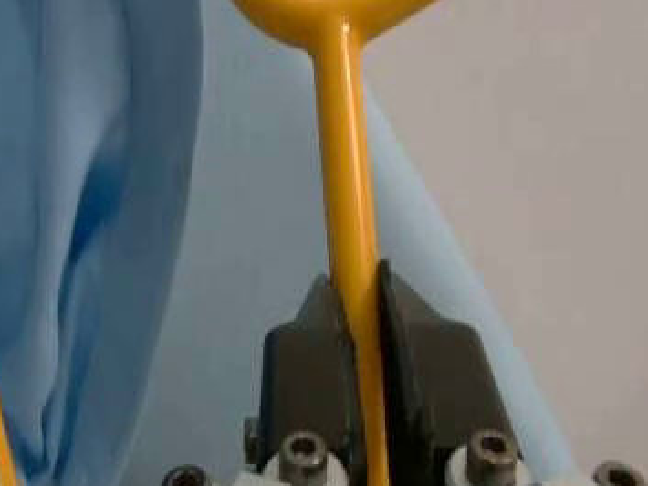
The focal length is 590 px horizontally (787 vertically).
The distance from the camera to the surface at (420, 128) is 0.601 m.
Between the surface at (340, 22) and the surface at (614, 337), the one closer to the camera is the surface at (340, 22).
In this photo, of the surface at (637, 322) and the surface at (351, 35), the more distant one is the surface at (637, 322).
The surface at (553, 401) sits 0.620 m from the camera.
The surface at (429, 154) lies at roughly 0.603 m from the camera.
